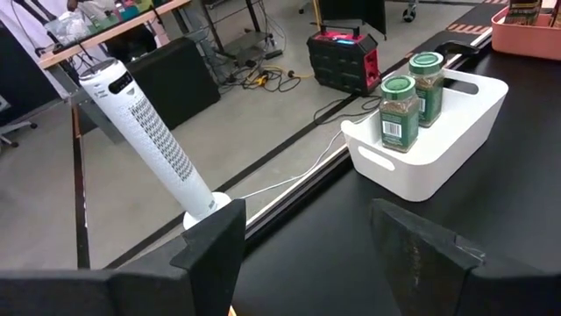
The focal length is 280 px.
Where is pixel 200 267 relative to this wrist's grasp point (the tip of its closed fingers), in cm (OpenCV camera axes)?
(-2.8, 0.4, -4.7)

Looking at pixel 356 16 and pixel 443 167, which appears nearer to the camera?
pixel 443 167

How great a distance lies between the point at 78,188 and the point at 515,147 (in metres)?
2.725

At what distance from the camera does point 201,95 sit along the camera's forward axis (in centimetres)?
250.5

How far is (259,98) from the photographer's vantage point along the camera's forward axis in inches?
96.37

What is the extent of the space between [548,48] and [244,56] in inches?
113.49

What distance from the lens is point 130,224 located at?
1773mm

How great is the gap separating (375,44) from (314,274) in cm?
184.2

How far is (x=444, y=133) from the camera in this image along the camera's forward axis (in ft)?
1.433

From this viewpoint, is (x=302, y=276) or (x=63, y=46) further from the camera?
(x=63, y=46)

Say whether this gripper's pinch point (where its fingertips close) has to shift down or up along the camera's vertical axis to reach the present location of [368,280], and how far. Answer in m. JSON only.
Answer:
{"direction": "down", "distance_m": 0.117}

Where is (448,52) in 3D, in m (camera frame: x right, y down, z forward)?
(0.335, -0.220, 0.572)

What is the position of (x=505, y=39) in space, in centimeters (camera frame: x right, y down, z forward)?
(41.4, -22.6, 52.4)

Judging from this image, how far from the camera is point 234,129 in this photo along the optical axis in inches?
87.31

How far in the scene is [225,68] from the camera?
9.858 ft

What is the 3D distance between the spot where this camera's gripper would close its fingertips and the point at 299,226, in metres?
0.301

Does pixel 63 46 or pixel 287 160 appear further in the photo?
pixel 63 46

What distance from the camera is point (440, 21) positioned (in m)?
2.508

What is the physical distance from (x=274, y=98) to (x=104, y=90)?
1500 mm

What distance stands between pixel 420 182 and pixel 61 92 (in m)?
4.658

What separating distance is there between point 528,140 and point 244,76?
2.691 m

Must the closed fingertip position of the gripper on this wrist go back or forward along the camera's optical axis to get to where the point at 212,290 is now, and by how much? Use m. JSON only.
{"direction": "back", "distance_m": 0.039}

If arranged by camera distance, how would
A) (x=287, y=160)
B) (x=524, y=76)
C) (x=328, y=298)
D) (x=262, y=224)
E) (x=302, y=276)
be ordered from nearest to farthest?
(x=328, y=298), (x=302, y=276), (x=262, y=224), (x=524, y=76), (x=287, y=160)

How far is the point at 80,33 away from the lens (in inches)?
81.96

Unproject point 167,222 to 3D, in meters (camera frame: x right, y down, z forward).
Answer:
(-0.686, 0.368, 1.687)

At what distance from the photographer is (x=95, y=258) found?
164.9cm

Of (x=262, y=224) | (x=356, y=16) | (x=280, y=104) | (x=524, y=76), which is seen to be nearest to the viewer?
(x=262, y=224)
